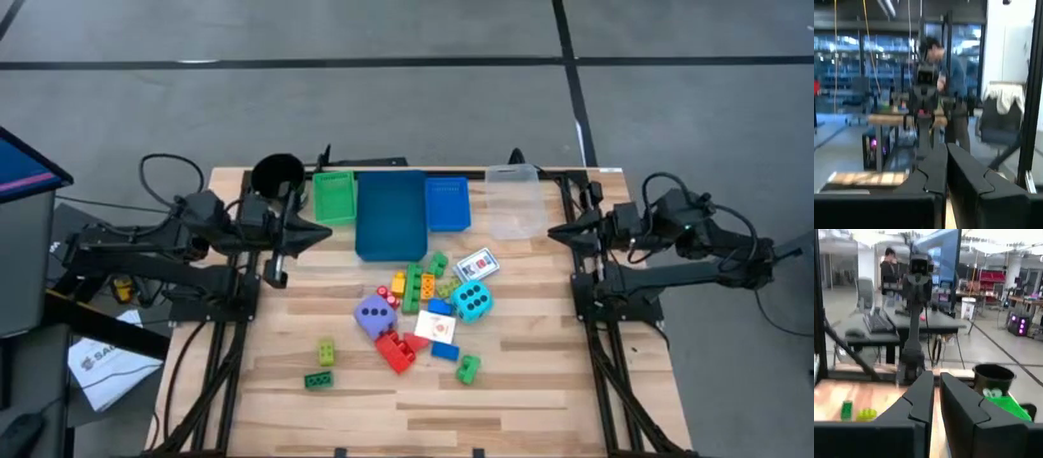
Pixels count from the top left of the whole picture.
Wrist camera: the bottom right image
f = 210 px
- Let me know how far beyond the spot at pixel (858, 383) the spot at pixel (951, 327) sits along the viewing direction. (Unit: cm) A rough figure will do.
- About 50 cm.
- Which sits closer to the camera, the keyboard located at (877, 321) or the spot at pixel (870, 258), in this frame?
- The keyboard located at (877, 321).
- Find the distance between the spot at pixel (944, 354) and the camera. (Unit: cm) A rough figure will do.
- About 344 cm.
- From the camera's viewpoint, is the spot at pixel (963, 363) closer in than the spot at pixel (998, 245)?
- Yes.
